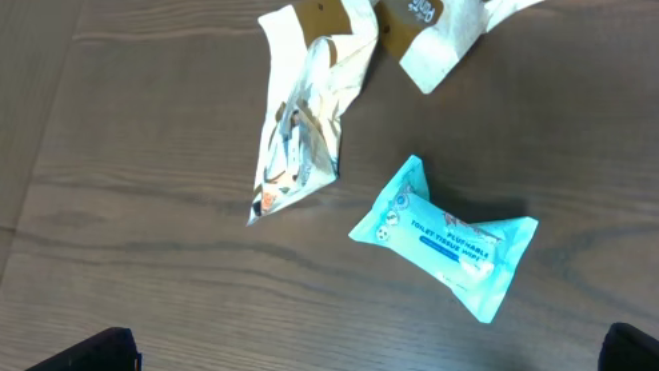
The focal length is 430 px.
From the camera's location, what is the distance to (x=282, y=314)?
1.277 ft

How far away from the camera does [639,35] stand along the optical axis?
350mm

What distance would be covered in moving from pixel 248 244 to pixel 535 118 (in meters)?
0.281

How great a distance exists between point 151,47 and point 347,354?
0.419m

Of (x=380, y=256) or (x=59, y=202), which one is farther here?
(x=59, y=202)

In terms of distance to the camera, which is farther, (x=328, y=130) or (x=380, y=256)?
(x=328, y=130)

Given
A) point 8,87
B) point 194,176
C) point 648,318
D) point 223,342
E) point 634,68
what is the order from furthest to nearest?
point 8,87 > point 194,176 > point 223,342 > point 634,68 > point 648,318

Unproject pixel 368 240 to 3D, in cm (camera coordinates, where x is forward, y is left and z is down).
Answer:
(35.7, -3.3, 4.6)

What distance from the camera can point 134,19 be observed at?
1.813ft

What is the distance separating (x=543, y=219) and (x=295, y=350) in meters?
0.235

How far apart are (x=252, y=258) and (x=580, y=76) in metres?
0.330

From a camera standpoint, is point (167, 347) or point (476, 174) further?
point (167, 347)

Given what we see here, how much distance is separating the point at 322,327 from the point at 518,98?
261 mm

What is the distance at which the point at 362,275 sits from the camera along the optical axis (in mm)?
375

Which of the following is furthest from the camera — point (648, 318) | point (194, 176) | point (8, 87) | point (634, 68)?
point (8, 87)

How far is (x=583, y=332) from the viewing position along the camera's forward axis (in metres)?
0.309

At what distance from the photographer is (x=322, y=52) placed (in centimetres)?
38.0

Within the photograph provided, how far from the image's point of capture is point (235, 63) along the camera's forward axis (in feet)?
1.577

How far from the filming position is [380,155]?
398 mm

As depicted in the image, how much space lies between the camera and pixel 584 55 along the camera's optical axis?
1.182ft

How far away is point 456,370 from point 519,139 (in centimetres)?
19.5

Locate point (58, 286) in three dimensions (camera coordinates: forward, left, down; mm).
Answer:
(483, 301, 112)

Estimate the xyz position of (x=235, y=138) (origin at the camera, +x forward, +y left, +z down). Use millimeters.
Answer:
(455, 97, -49)
